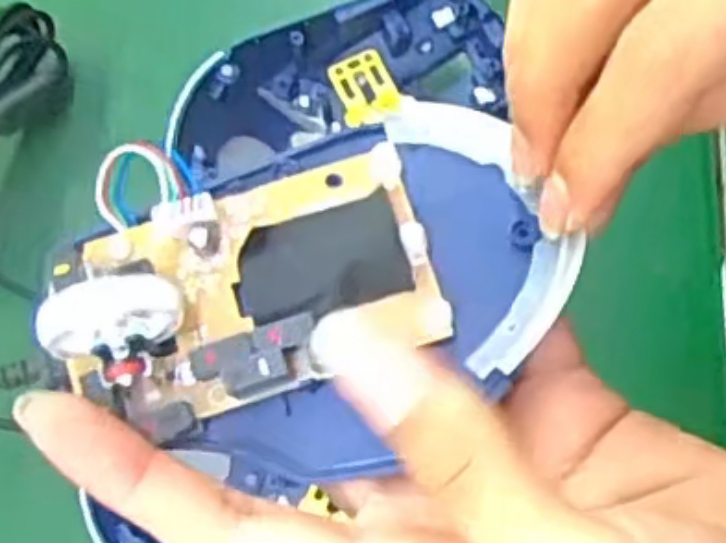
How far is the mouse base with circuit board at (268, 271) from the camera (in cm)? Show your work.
Opposite edges: (34, 337), (585, 244)
Physical size ≈ 12.0 cm
Size in pixels = √((585 - 34)² + (337 - 244)²) = 559 px
Focal length ≈ 1050 px
Depth = focal length × physical size / size in pixels = 1050 × 12.0 / 559 = 22.5 cm
